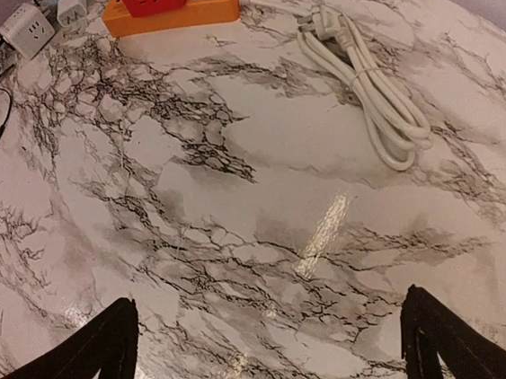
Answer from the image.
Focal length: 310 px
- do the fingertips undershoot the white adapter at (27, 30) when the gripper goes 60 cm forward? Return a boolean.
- false
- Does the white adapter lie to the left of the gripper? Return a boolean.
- true
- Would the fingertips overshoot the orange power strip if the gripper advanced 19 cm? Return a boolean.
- false
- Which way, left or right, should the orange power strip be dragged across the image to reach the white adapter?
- left
